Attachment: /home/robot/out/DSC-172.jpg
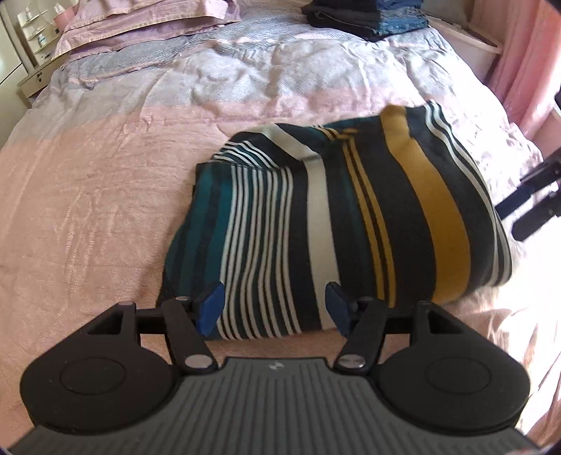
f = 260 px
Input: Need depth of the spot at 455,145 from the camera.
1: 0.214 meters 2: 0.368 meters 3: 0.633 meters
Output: 1
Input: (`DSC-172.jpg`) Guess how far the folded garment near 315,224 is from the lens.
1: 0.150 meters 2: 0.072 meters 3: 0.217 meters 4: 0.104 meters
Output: 3
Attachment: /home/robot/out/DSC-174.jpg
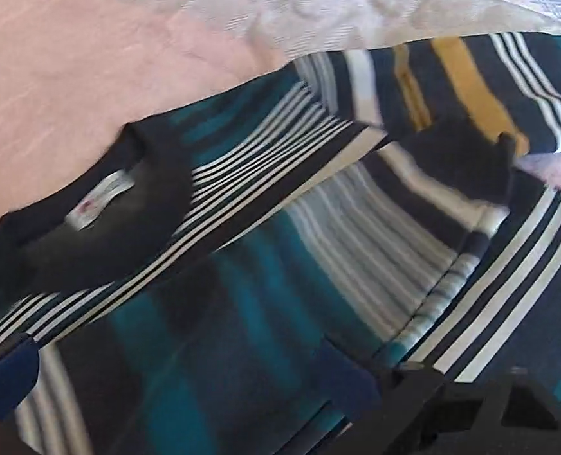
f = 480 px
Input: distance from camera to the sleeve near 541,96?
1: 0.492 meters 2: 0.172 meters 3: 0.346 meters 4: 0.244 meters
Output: 3
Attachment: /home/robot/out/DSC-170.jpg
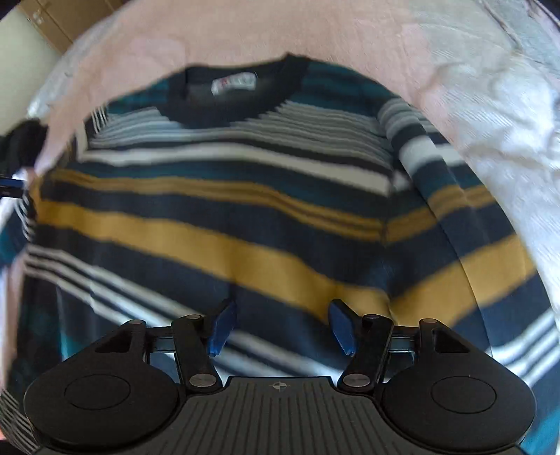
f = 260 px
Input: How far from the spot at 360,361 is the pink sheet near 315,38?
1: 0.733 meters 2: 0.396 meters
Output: 2
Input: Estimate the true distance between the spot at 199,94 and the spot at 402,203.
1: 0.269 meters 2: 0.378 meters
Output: 1
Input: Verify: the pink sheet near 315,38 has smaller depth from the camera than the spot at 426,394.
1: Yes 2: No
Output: 2
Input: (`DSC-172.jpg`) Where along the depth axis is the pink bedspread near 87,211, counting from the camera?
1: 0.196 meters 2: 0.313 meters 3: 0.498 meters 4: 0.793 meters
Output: 2
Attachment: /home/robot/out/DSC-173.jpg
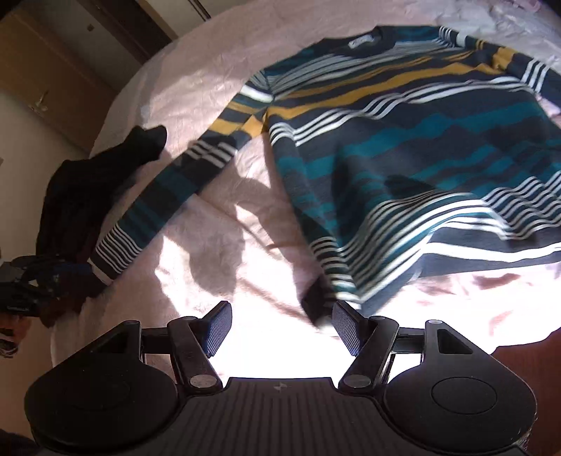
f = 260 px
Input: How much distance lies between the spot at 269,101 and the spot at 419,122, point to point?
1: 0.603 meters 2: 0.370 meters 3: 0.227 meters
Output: 3
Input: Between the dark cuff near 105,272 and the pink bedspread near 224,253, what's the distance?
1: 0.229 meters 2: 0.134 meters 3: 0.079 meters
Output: 1
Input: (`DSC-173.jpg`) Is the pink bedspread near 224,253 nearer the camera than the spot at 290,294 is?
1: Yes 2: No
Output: 2
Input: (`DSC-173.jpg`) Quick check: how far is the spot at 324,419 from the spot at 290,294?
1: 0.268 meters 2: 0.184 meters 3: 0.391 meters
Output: 2
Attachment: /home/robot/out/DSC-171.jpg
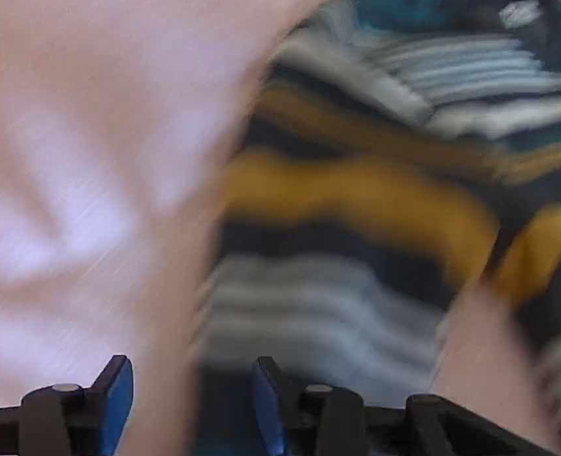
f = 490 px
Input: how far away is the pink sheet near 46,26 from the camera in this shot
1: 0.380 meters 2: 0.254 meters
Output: 2
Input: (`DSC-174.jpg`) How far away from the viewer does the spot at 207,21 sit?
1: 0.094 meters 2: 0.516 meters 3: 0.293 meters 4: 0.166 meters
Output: 2
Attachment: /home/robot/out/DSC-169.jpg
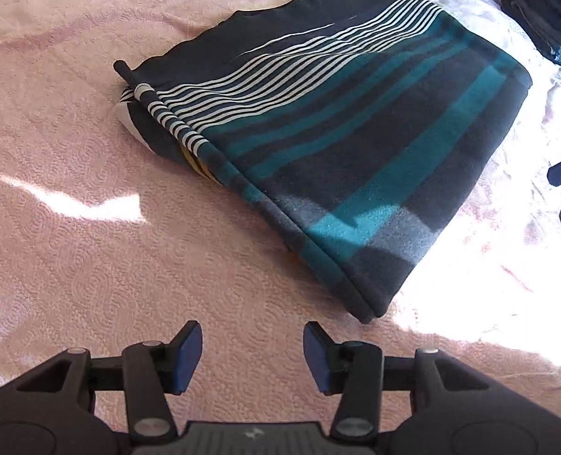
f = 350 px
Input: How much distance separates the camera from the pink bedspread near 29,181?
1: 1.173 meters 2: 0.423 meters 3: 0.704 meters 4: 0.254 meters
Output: 4
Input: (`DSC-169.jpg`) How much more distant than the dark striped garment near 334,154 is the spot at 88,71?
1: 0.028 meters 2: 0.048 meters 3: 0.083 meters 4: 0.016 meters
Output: 2
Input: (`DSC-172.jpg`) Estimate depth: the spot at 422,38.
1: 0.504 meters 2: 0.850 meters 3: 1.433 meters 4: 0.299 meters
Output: 1
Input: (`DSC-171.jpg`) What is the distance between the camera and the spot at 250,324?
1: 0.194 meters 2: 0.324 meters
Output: 1
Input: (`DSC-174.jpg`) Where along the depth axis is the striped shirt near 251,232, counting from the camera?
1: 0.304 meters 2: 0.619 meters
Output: 1
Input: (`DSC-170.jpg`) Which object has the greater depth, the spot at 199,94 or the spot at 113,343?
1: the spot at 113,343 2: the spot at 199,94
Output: 2
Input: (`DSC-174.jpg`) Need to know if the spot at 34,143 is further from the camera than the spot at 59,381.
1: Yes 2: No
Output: 1
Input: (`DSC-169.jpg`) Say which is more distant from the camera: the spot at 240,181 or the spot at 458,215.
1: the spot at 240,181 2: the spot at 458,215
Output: 2
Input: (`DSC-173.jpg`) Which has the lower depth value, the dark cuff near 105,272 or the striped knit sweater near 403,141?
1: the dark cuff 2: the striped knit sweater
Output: 2
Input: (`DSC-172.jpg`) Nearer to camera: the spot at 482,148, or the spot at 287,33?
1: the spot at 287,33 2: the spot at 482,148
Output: 2
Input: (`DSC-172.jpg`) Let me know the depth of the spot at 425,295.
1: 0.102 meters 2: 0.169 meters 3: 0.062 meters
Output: 2
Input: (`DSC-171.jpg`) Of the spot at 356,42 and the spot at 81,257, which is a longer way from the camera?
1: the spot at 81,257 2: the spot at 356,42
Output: 2
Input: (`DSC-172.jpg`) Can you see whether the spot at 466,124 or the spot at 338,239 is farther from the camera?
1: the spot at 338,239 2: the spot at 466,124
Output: 2
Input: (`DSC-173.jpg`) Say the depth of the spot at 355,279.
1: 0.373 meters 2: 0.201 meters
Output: 2
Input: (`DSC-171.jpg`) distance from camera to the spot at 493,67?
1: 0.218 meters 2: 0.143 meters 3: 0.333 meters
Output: 3
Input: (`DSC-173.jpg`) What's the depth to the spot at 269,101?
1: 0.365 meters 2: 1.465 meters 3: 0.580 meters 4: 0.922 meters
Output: 1
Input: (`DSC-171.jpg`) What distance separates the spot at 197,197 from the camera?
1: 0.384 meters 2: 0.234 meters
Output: 2
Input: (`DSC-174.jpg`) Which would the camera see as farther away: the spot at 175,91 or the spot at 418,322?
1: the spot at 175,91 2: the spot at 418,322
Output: 1
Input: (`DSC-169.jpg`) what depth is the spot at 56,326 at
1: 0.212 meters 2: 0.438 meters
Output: 1
